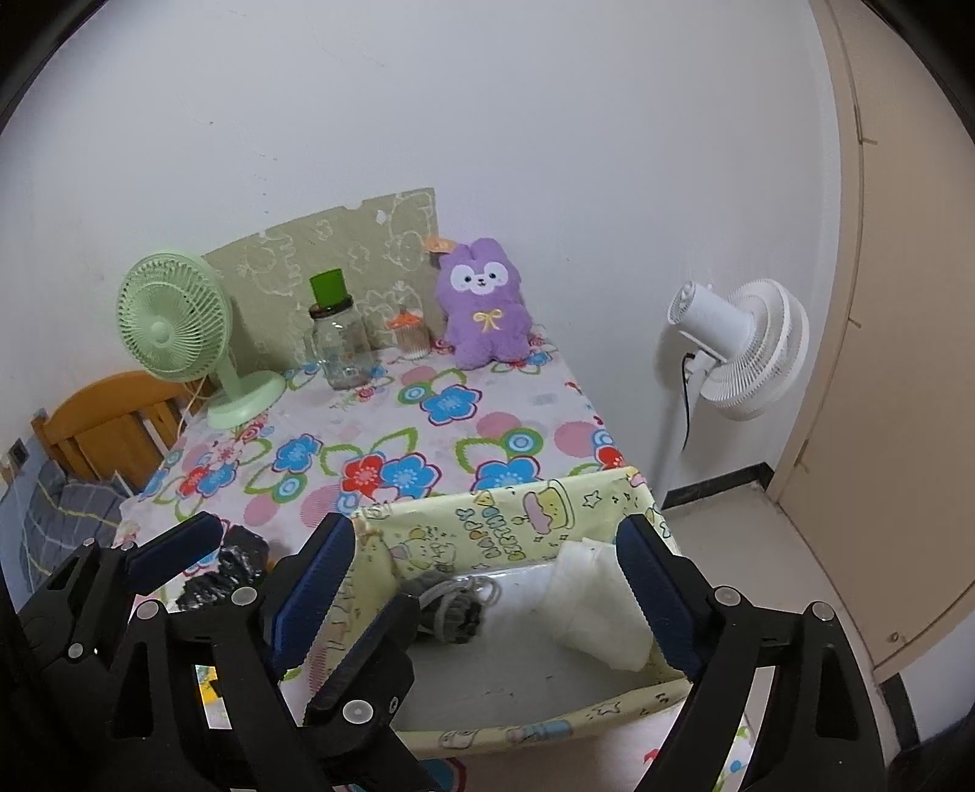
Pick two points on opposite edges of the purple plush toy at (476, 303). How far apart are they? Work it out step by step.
True size ≈ 12.3 cm
Endpoints: (444, 310), (520, 295)
Apparent size = √((520 - 444)² + (310 - 295)²) = 77 px
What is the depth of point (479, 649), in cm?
23.1
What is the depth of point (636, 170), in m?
0.55
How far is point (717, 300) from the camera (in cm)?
54.6
